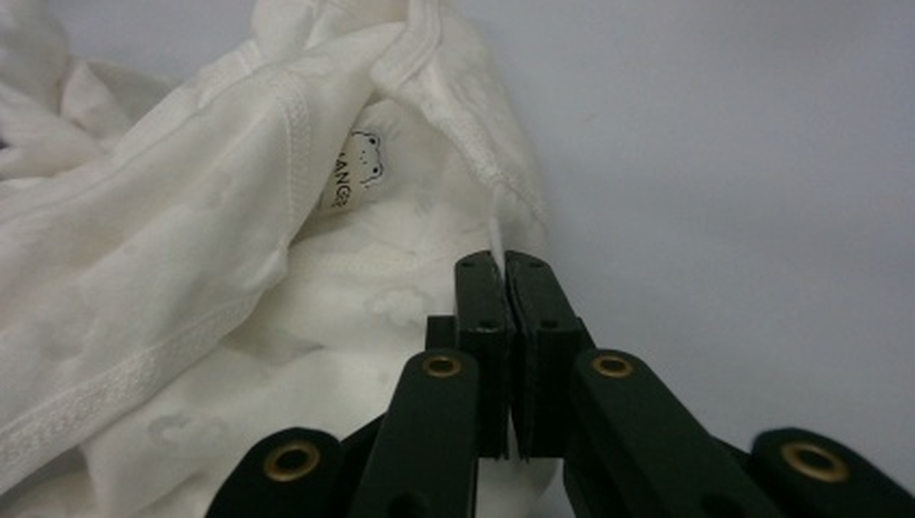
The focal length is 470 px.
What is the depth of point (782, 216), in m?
0.135
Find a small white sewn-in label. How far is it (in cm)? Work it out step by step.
Pixel: (357, 173)
Edges: (342, 210), (374, 135)
Size in the image = sqrt((374 - 342)**2 + (210 - 135)**2) = 82 px
True size ~ 2.5 cm
Distance = focal length * true size / size in the image = 470 * 2.5 / 82 = 14.3 cm
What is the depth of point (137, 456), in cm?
8.5
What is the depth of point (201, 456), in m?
0.090
